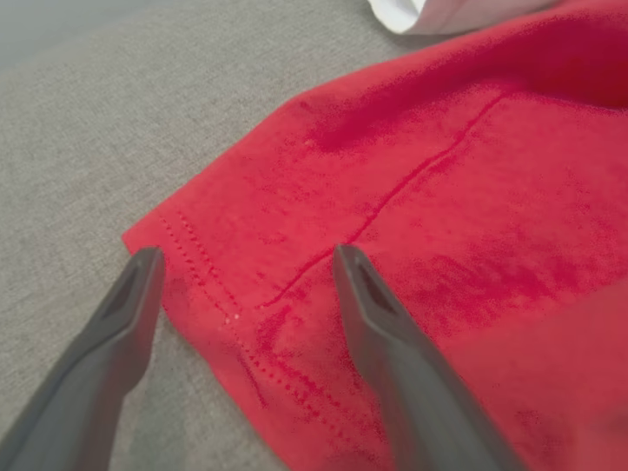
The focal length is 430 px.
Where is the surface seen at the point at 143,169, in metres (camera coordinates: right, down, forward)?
(-0.061, -0.024, 0.146)

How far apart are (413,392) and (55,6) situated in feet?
1.77

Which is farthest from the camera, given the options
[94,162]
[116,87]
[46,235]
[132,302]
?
[116,87]

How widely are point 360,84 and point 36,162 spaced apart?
12.6cm

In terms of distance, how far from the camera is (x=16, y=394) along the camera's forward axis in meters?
0.10

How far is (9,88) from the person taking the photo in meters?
0.20

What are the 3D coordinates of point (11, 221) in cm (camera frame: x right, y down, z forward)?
(-10.4, -0.5, 13.4)

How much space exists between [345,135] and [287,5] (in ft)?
0.40

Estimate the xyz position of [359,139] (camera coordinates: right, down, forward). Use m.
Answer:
(0.015, -0.032, 0.143)

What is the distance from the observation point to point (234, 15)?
0.22 meters

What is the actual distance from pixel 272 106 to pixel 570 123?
9.9cm

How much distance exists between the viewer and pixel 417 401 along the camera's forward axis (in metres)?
0.07

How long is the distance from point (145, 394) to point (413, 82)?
12.3 cm

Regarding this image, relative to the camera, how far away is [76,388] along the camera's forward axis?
0.06m

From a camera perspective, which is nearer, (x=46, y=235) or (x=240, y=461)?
(x=240, y=461)

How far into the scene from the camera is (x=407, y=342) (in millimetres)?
76

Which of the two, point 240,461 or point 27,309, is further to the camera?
point 27,309

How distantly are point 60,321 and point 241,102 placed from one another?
0.10 metres

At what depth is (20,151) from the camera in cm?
15.9

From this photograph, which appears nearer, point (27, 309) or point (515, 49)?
point (27, 309)

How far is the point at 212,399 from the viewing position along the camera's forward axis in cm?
10.1

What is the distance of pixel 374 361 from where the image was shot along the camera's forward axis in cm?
8.0

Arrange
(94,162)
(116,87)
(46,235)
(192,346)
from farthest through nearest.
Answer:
1. (116,87)
2. (94,162)
3. (46,235)
4. (192,346)
